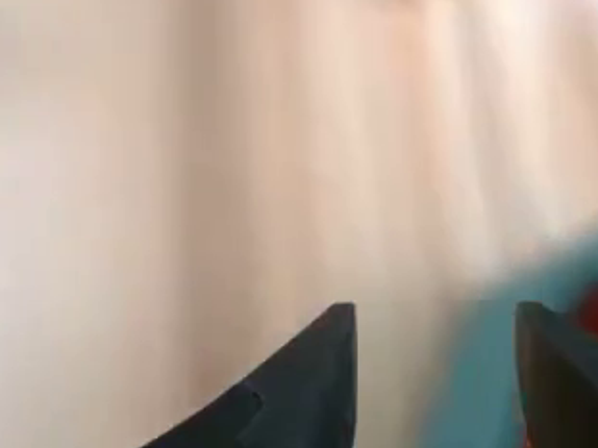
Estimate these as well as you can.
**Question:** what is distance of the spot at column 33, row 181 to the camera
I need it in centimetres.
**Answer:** 23.1

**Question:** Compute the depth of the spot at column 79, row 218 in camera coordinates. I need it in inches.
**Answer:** 9.2

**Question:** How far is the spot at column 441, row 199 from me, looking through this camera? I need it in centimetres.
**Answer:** 28.2

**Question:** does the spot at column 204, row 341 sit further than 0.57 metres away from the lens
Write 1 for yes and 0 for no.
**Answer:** 0

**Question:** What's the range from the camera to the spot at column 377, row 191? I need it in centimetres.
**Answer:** 27.2

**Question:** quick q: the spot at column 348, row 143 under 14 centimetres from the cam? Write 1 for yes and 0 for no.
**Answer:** 0

